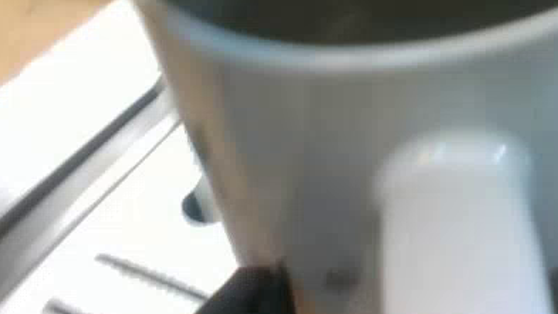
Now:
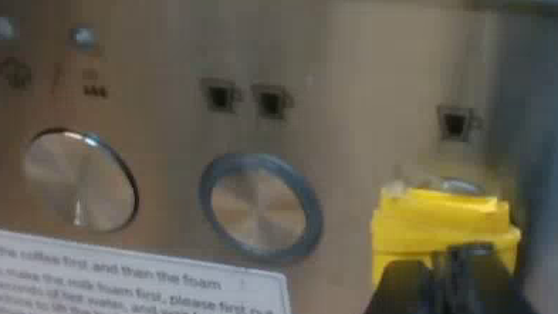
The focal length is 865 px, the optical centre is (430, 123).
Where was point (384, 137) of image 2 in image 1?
out of view
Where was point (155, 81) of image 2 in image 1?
out of view
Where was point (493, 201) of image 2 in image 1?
out of view
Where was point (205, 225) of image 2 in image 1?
out of view
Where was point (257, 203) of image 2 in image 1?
out of view
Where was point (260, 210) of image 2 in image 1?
out of view
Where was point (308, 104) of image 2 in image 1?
out of view
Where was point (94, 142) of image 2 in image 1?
out of view
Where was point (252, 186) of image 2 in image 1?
out of view
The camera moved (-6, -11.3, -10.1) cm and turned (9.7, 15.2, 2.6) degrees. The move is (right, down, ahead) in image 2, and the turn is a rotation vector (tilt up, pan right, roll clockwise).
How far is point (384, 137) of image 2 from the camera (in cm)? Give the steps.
In image 1: out of view, so can't triangulate
Depth ~ 12.4 cm
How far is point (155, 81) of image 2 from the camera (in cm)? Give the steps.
In image 1: out of view, so can't triangulate
Depth ~ 12.9 cm
